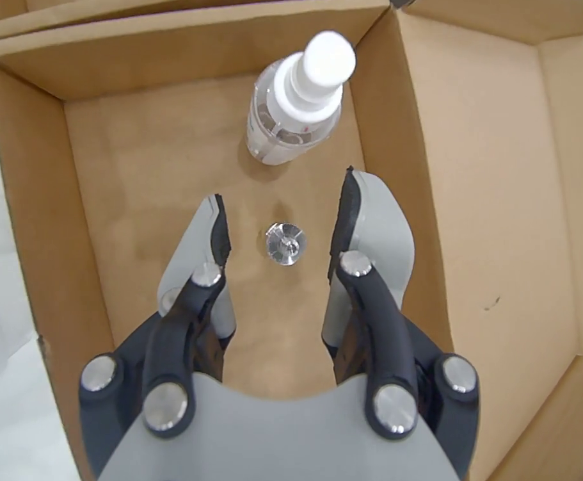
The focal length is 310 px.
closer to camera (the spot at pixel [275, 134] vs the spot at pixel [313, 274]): the spot at pixel [275, 134]
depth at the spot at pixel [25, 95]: 157 millimeters
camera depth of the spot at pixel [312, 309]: 245 millimeters
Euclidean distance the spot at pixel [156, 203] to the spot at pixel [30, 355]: 142 millimeters
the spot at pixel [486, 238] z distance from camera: 205 millimeters
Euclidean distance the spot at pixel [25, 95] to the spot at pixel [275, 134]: 150 millimeters
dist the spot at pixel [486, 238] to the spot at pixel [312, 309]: 134 millimeters
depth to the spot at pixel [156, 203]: 214 millimeters
